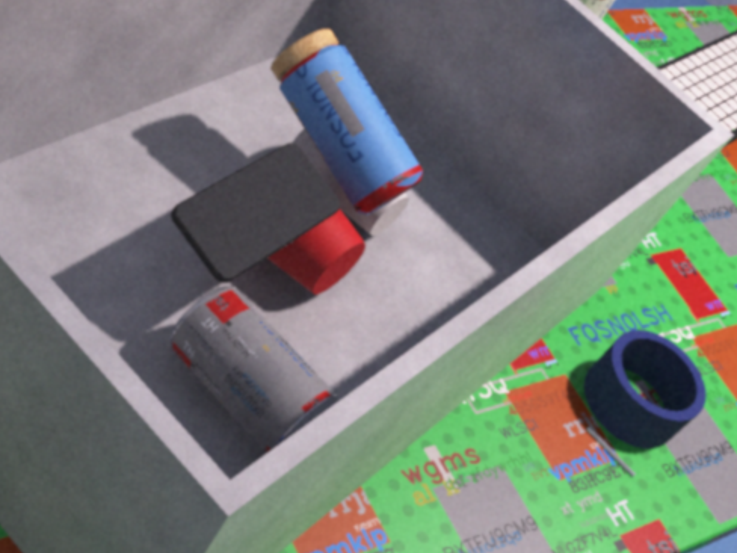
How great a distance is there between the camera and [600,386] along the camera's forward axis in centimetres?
99.7

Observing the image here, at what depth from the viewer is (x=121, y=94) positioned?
97.7 centimetres

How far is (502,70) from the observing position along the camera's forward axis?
1063mm

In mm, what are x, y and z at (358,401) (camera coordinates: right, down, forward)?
(-5, 69, 627)

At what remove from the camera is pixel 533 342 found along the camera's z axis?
1.019 m

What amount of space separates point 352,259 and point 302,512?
0.863 ft

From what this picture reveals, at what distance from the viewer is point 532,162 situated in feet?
3.553

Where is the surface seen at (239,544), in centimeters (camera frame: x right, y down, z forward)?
(-7.3, 15.1, 64.3)

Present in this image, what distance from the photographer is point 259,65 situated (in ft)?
3.678

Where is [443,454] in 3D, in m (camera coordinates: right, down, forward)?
(0.060, 0.142, 0.913)

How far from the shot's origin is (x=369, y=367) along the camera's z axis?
0.935m

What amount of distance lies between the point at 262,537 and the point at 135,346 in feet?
0.758

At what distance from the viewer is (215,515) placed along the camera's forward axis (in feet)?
1.839

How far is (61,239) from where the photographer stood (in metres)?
0.894
